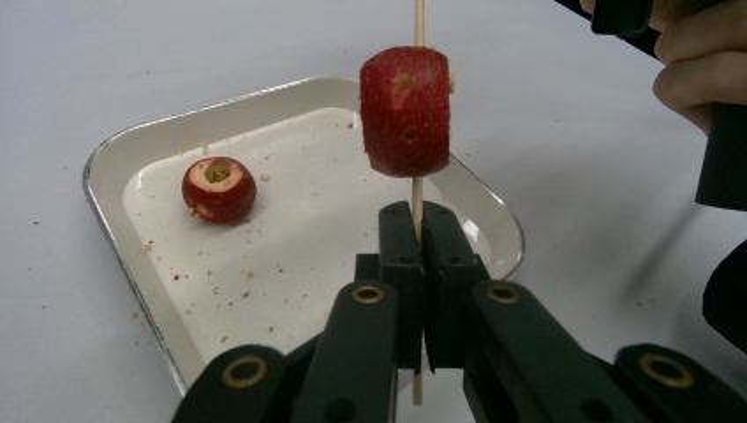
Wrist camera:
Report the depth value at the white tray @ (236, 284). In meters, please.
0.150 m

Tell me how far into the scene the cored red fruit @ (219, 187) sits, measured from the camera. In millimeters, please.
155 mm

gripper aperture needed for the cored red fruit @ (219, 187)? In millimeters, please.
29 mm

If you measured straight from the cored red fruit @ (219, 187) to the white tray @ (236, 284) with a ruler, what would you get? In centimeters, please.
4.0 cm

